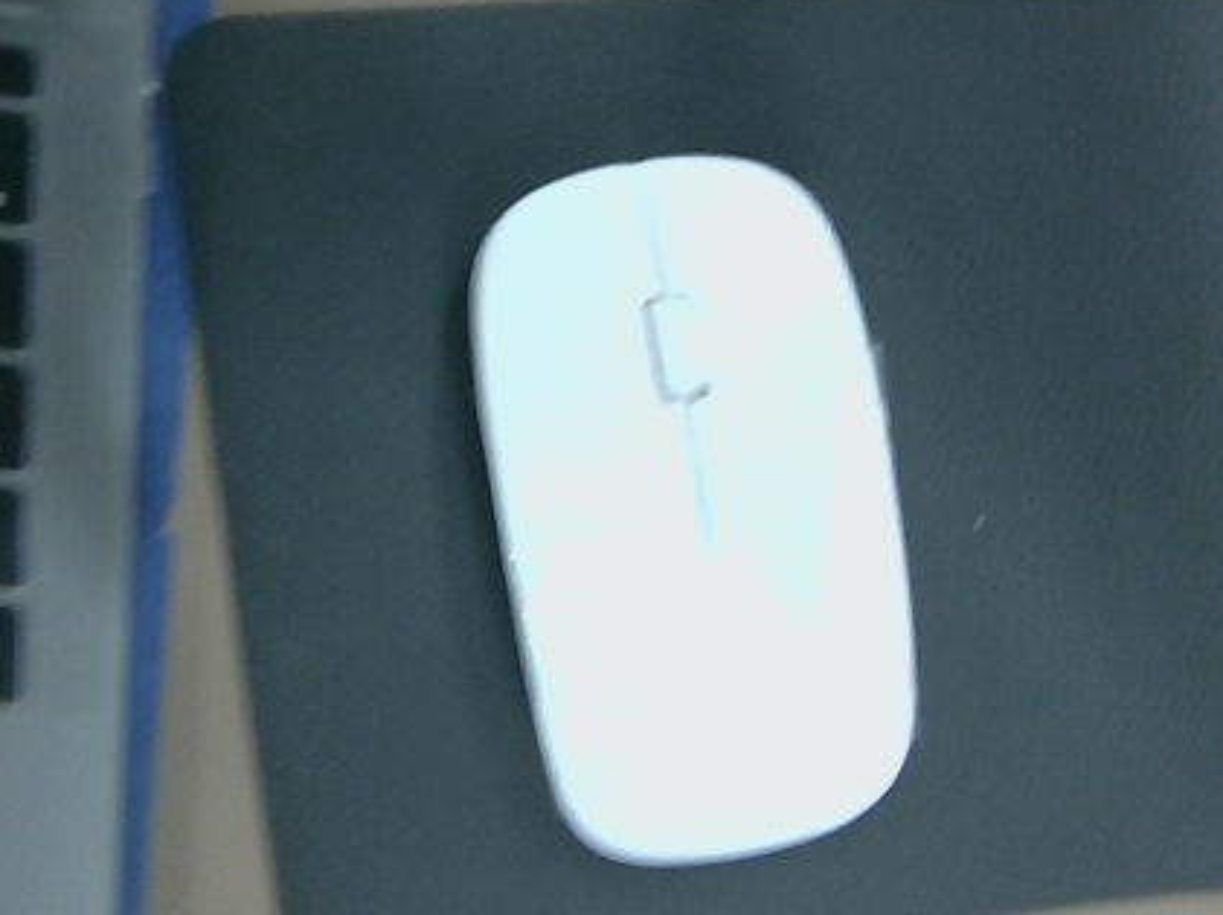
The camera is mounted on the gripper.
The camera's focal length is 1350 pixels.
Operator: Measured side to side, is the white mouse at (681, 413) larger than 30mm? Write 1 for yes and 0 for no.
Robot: 1
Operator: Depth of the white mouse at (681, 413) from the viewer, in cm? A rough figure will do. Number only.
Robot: 20
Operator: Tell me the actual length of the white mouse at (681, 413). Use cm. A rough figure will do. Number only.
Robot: 11
